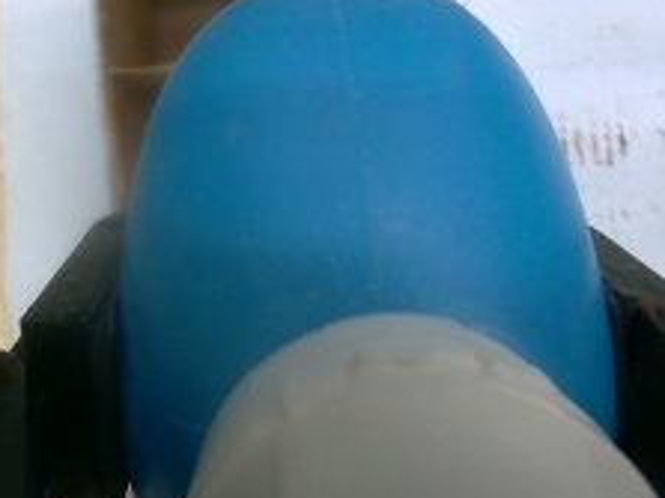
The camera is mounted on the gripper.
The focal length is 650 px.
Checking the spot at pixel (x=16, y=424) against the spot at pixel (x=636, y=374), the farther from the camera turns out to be the spot at pixel (x=636, y=374).
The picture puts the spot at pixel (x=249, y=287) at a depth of 71 mm.
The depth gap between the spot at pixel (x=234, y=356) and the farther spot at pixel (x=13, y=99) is 421 mm.
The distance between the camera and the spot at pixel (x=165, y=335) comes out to 74 mm.
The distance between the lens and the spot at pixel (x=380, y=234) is 72 mm.
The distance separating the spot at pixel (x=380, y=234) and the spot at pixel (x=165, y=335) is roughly 27 mm.
